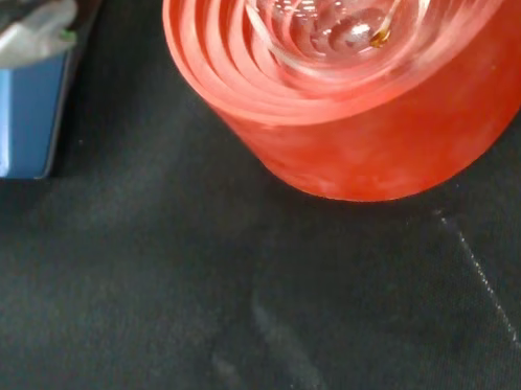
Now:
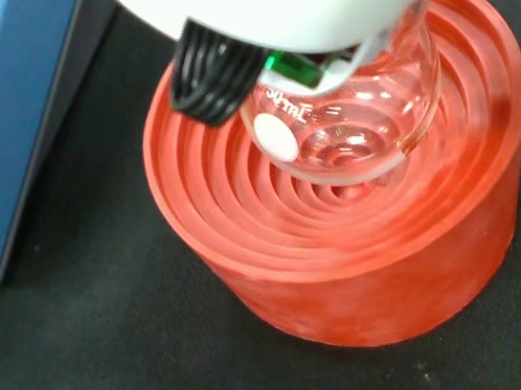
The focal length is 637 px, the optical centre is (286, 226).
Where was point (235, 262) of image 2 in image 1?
[252, 113]
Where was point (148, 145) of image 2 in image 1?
[167, 14]
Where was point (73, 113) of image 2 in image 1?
[103, 11]
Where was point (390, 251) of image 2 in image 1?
[395, 85]
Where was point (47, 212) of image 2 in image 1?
[86, 106]
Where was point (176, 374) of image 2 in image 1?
[213, 239]
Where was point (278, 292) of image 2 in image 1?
[294, 139]
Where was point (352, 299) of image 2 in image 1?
[363, 141]
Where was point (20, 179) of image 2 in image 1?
[57, 71]
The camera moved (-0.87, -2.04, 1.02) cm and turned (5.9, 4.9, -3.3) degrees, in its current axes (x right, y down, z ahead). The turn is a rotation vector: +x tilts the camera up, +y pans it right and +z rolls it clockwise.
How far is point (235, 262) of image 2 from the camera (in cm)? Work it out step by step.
In image 1: (252, 113)
Lens distortion: small
Without the rotation = (252, 113) rotated by (-5.9, -4.9, 3.3) degrees = (202, 176)
Parallax in y = 176 - 262 = -86 px
Pixels from centre = 176 - 226 = -50 px
Depth = (focal length * move down - pixels from centre * move ahead) / parallax = (637 * (-2.04) - (-50) * 1.02) / (-86) = (-1299.48 - (-51)) / (-86) = -1248.48 / (-86) = 14.5 cm
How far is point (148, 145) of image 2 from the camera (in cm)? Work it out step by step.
In image 1: (167, 14)
Lens distortion: small
Without the rotation = (167, 14) rotated by (-5.9, -4.9, 3.3) degrees = (124, 74)
Parallax in y = 74 - 145 = -71 px
Pixels from centre = 74 - 226 = -152 px
Depth = (focal length * move down - pixels from centre * move ahead) / parallax = (637 * (-2.04) - (-152) * 1.02) / (-71) = (-1299.48 - (-155.04)) / (-71) = -1144.44 / (-71) = 16.1 cm
